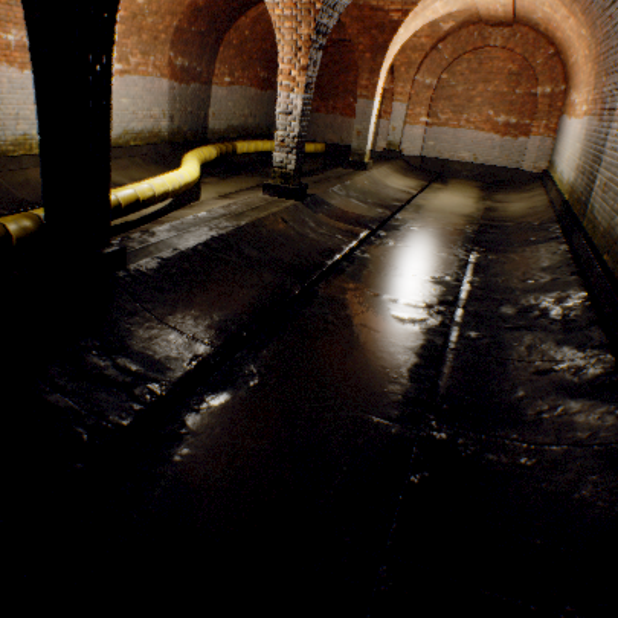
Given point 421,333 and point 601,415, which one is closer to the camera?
point 601,415

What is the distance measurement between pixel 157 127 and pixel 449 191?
27.5ft

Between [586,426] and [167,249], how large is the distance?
4158 mm

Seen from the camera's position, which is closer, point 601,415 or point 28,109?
point 601,415

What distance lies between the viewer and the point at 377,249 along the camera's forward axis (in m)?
8.05

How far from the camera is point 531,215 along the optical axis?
1053 centimetres

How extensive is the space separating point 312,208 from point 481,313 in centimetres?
394

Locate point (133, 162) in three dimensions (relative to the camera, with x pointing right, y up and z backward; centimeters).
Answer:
(-422, 352, -1105)

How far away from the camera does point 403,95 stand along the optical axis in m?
16.0

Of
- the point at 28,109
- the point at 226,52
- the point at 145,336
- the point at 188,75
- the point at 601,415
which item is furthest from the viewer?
the point at 226,52

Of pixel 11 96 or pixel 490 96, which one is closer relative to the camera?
pixel 11 96

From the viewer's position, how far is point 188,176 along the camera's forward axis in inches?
344

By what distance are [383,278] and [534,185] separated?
31.8ft

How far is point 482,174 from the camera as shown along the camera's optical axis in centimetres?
1672

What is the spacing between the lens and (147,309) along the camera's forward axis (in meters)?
4.45

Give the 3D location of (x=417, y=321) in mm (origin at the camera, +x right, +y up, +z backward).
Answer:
(1186, -106, -5656)

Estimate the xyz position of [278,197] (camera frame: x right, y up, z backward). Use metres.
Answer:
(-0.56, 2.03, -8.61)

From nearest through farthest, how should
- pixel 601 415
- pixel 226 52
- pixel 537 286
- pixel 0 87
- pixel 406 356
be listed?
1. pixel 601 415
2. pixel 406 356
3. pixel 537 286
4. pixel 0 87
5. pixel 226 52

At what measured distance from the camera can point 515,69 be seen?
15343 mm

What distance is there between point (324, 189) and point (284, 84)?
2435 millimetres

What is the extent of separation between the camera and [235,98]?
49.9ft

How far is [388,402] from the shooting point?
4.14 meters

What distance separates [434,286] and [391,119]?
1159cm
